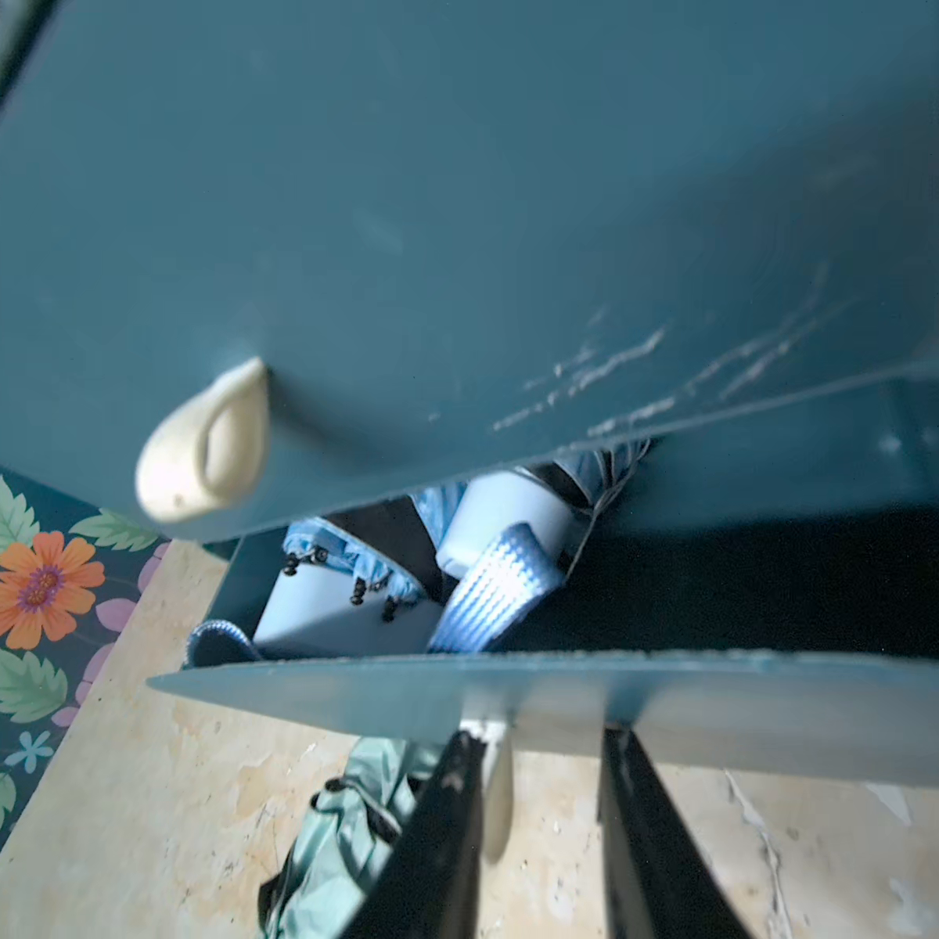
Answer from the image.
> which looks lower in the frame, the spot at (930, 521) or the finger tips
The finger tips
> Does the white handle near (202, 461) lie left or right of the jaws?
Left
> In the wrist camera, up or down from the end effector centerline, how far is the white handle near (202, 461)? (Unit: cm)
Up: 5.8 centimetres
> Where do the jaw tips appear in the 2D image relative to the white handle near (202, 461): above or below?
Below
